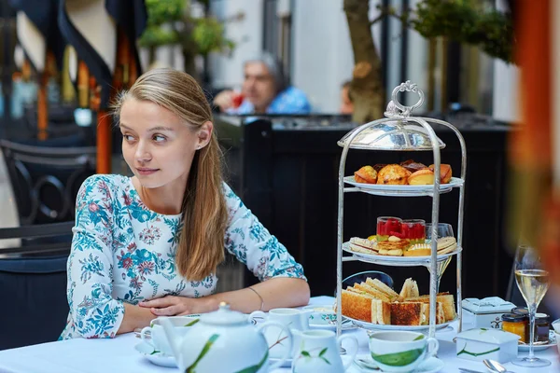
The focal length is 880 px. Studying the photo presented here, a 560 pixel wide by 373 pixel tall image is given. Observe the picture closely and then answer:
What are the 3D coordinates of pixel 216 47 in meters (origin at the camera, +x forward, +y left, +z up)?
(10.88, 0.79, 1.72)

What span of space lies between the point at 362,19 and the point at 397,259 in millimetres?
2783

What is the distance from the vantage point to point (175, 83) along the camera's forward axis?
2.44 m

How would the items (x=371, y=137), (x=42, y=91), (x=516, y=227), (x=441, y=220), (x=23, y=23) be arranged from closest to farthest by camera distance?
1. (x=516, y=227)
2. (x=371, y=137)
3. (x=441, y=220)
4. (x=23, y=23)
5. (x=42, y=91)

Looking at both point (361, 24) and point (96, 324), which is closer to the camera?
point (96, 324)

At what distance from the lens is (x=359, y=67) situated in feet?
15.2

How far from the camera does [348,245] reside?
80.9 inches

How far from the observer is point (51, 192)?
5824mm

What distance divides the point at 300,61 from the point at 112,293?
10.7m

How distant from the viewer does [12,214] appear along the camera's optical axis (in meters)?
9.66

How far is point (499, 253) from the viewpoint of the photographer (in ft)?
13.9

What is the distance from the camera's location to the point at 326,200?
4.18 metres

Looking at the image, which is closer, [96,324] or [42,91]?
[96,324]

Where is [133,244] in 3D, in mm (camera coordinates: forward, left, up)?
(2418, 404, -160)

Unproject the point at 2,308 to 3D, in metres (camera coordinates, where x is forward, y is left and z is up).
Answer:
(2.59, 0.82, -0.36)

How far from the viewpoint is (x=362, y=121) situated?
463cm

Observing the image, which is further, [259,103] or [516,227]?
[259,103]

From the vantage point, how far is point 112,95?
4262 millimetres

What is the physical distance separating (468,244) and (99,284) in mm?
2435

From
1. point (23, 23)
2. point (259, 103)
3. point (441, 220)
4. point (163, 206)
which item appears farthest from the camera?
point (259, 103)

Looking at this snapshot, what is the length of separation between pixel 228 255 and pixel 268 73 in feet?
16.7

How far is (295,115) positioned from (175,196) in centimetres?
354

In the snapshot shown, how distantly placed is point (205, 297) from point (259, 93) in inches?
223
